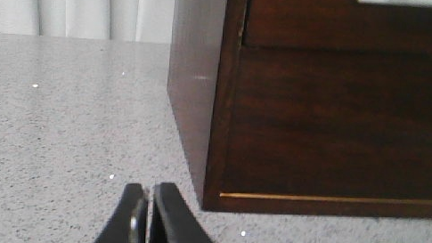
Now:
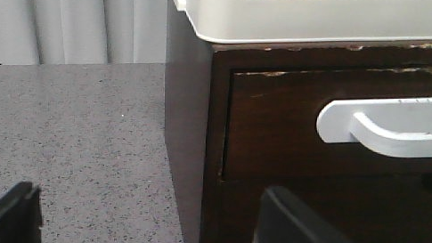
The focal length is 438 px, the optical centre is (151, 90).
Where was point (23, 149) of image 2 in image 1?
[17, 88]
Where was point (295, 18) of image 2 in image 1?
out of view
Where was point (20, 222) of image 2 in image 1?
on the gripper
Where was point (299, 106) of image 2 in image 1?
out of view
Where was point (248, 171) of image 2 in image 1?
[271, 33]
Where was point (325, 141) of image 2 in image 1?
out of view
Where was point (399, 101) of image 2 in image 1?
out of view
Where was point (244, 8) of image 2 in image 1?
out of view
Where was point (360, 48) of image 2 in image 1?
out of view
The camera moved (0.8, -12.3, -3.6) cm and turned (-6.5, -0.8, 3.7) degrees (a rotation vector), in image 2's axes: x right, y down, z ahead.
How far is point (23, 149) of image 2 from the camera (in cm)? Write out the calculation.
Match in image 1: (17, 88)
Lens distortion: small
Corrected for the turn = (17, 88) rotated by (6.5, 0.8, -3.7) degrees = (21, 47)
Parallax in y = 47 - 149 = -102 px
Pixels from centre = 47 - 90 = -43 px
Depth = (focal length * move down - pixels from centre * move ahead) / parallax = (438 * (-12.3) - (-43) * (-3.6)) / (-102) = (-5387.4 - 154.8) / (-102) = -5542.2 / (-102) = 54.3 cm
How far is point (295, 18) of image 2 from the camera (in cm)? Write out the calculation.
Match in image 1: out of view, so can't triangulate
Depth by eye ~ 26.4 cm
